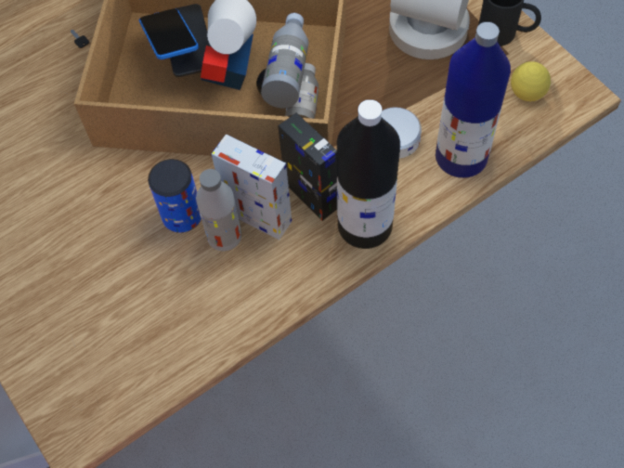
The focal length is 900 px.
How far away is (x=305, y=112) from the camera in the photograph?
1482 mm

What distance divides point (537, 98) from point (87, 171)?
0.76 metres

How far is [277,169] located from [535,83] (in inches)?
19.38

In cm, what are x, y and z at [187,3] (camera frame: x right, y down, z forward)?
(-22.4, -41.3, 161.7)

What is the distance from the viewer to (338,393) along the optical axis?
2.24 meters

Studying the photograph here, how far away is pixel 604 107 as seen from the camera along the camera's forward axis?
1531 mm

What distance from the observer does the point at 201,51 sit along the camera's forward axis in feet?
4.97

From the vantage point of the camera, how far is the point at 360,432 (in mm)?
2188

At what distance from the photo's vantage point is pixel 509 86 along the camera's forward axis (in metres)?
1.56

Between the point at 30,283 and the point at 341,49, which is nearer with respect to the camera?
the point at 30,283

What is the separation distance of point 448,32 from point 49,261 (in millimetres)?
777

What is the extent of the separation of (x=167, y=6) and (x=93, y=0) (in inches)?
6.06

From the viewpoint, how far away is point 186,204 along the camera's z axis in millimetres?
1372

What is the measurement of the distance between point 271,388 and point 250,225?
2.947ft

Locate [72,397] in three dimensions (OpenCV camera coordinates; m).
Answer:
(-0.348, 0.239, 1.319)

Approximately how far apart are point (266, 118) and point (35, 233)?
0.41 metres

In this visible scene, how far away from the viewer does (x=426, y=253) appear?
240.9 cm

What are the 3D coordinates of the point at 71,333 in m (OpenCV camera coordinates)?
(-0.364, 0.151, 1.366)

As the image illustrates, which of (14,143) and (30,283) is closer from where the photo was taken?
(30,283)

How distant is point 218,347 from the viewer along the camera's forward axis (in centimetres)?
134.8
